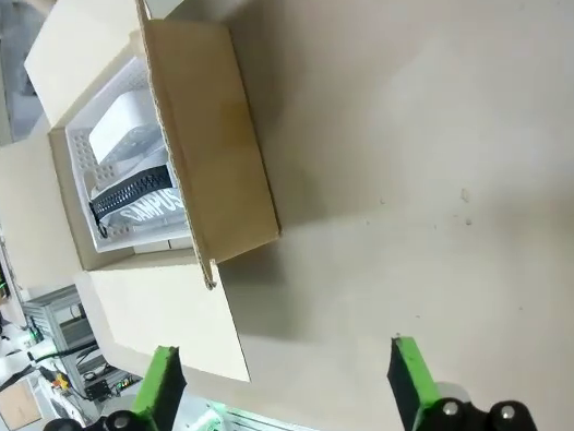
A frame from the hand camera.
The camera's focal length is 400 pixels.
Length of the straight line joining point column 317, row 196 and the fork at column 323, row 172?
Not in frame.
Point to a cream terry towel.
Cream terry towel not visible.
